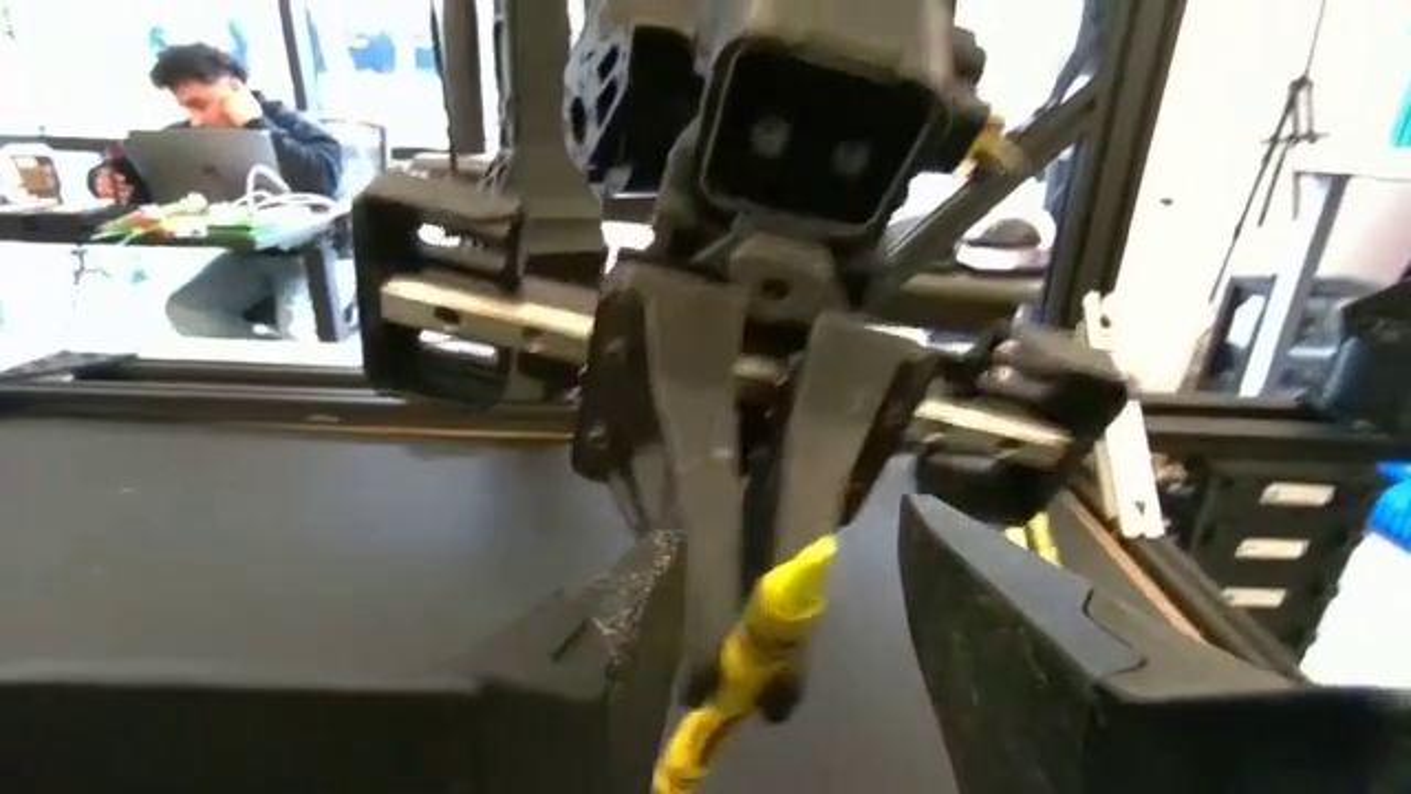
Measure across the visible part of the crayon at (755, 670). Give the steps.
Real span: about 1.1 cm
Endpoints: (720, 651), (780, 684)
Span in pixels = sqrt((780 - 720)^2 + (684 - 651)^2) = 68 px
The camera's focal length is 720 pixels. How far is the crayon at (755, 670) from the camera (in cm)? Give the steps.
Distance from the camera = focal length * real span / span in pixels = 720 * 1.1 / 68 = 11.6 cm
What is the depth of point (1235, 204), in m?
2.689
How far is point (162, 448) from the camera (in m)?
0.435
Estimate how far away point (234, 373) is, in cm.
51.9
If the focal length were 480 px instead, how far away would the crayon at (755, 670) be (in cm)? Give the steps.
Distance from the camera = focal length * real span / span in pixels = 480 * 1.1 / 68 = 7.8 cm
